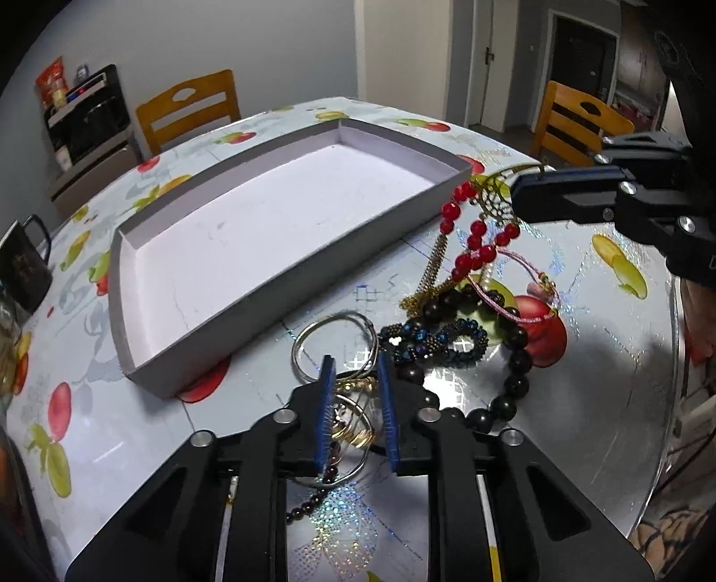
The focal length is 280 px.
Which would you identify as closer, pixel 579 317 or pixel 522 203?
pixel 522 203

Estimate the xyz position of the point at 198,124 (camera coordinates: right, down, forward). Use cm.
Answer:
(-63.6, -68.6, 80.3)

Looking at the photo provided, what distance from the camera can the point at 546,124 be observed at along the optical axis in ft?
2.583

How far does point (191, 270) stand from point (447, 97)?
95.19 inches

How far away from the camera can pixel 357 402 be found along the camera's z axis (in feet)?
0.421

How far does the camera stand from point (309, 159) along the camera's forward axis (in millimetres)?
290

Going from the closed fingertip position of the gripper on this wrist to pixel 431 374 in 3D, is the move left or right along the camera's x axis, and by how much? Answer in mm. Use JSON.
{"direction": "right", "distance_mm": 38}

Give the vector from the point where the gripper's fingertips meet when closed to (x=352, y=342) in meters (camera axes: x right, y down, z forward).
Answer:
(-0.003, -0.010, 0.021)

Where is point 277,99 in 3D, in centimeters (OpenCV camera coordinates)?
(-42.3, -102.7, 112.2)

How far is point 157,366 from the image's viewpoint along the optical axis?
107 mm

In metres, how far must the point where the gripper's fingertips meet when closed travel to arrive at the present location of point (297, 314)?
0.055

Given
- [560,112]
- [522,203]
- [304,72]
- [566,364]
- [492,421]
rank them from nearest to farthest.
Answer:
[522,203] → [492,421] → [566,364] → [560,112] → [304,72]

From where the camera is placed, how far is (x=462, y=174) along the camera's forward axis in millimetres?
199

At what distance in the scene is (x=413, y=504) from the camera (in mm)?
97

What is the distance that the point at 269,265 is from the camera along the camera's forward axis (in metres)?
0.188

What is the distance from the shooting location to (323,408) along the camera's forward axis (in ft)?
0.272

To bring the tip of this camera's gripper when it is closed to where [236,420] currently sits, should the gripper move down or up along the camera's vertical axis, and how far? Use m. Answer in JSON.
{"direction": "down", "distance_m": 0.030}

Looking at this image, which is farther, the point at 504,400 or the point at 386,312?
the point at 386,312

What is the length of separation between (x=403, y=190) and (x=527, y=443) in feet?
0.758

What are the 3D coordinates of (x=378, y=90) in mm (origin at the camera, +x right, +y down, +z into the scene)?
(133, -1379, 1466)

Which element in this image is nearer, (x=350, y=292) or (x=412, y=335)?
(x=412, y=335)

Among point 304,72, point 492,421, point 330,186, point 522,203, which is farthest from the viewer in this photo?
point 304,72

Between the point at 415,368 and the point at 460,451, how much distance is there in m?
0.065

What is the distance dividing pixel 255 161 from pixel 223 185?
4.4 centimetres

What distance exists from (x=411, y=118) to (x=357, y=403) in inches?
18.49

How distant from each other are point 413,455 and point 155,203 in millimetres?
292

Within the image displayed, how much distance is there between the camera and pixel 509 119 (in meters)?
2.493
